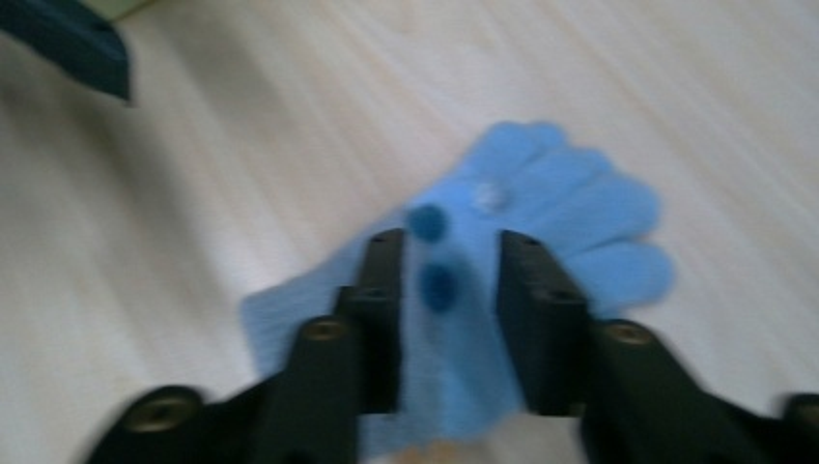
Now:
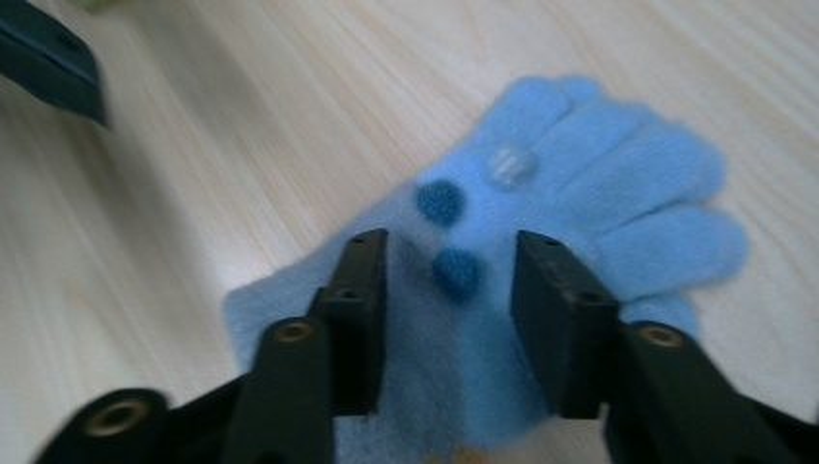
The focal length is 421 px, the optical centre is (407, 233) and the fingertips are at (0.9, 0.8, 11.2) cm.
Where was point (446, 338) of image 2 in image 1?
[429, 344]
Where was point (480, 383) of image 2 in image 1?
[453, 383]
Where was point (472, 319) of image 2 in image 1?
[450, 329]
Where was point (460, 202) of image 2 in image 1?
[446, 224]
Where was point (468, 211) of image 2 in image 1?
[453, 233]
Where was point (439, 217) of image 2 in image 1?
[428, 236]
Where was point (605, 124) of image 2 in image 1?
[566, 167]
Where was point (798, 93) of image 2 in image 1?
[720, 150]
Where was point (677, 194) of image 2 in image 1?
[621, 232]
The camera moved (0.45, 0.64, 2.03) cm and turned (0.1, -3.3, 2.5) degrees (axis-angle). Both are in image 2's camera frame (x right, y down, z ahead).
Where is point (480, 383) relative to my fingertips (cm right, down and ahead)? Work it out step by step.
Match in image 1: (453, 383)
Lens distortion: small
With the camera's turn undone = (453, 383) rotated by (-0.1, 3.3, -2.5) degrees = (484, 382)
Shift in x = 484 - 480 = 4 px, too small to triangulate
Estimated depth: about 9.0 cm
Right of the camera = (x - centre x) * depth / focal length = (480 - 407) * 9.0 / 421 = 1.6 cm
Down from the camera = (y - centre y) * depth / focal length = (383 - 233) * 9.0 / 421 = 3.2 cm
Offset = (right, down, depth) - fingertips = (1.6, 3.2, 9.0) - (0.9, 0.8, 11.2) = (0.7, 2.4, -2.2) cm
Between the fingers? maybe
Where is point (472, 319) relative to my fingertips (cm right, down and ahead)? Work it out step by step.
Match in image 1: (450, 329)
Lens distortion: small
With the camera's turn undone = (450, 329) rotated by (-0.1, 3.3, -2.5) degrees = (479, 328)
Shift in y = 328 - 319 = 9 px, too small to triangulate
Estimated depth: about 9.3 cm
Right of the camera = (x - centre x) * depth / focal length = (472 - 407) * 9.3 / 421 = 1.4 cm
Down from the camera = (y - centre y) * depth / focal length = (319 - 233) * 9.3 / 421 = 1.9 cm
Offset = (right, down, depth) - fingertips = (1.4, 1.9, 9.3) - (0.9, 0.8, 11.2) = (0.5, 1.1, -1.9) cm
Between the fingers? yes
